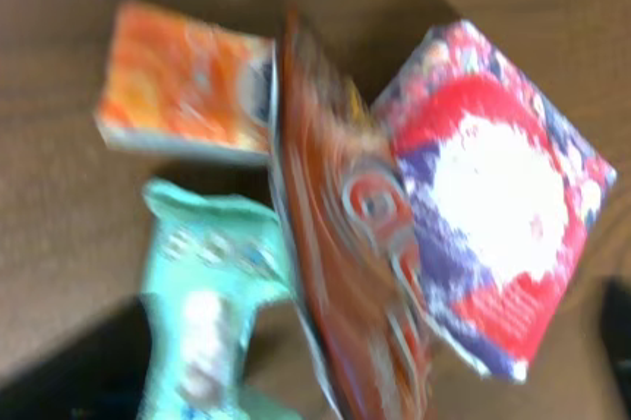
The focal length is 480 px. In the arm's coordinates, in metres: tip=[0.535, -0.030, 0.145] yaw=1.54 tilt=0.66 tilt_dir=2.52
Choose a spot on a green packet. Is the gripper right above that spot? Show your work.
Green packet: at (218, 265)
Spot straight below the gripper: (262, 268)
Error right in the image ~ -0.016 m
Error up in the image ~ 0.002 m
Image right, in the arm's axes = (cos(yaw), sin(yaw)) = (cos(1.54), sin(1.54)) = (0.031, 1.000)
Image up, in the arm's axes = (-sin(yaw), cos(yaw)) = (-1.000, 0.031)
Move = error right * image right + error up * image up = -0.016 * (0.031, 1.000) + 0.002 * (-1.000, 0.031) = (-0.002, -0.016) m
Goal = tip + move = (0.535, -0.030) + (-0.002, -0.016) = (0.533, -0.046) m
Distance to move = sqrt((-0.002)**2 + (-0.016)**2) = 0.016 m
Lined up (within 0.02 m)? 0.016 < 0.02, so yes
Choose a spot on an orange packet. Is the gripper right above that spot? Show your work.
Orange packet: at (183, 106)
Spot straight below the gripper: (262, 268)
Error right in the image ~ -0.032 m
Error up in the image ~ 0.063 m
Image right, in the arm's axes = (cos(yaw), sin(yaw)) = (cos(1.54), sin(1.54)) = (0.031, 1.000)
Image up, in the arm's axes = (-sin(yaw), cos(yaw)) = (-1.000, 0.031)
Move = error right * image right + error up * image up = -0.032 * (0.031, 1.000) + 0.063 * (-1.000, 0.031) = (-0.064, -0.030) m
Goal = tip + move = (0.535, -0.030) + (-0.064, -0.030) = (0.471, -0.060) m
Distance to move = sqrt((-0.064)**2 + (-0.030)**2) = 0.071 m
Lined up (within 0.02 m)? 0.071 >= 0.02, so no
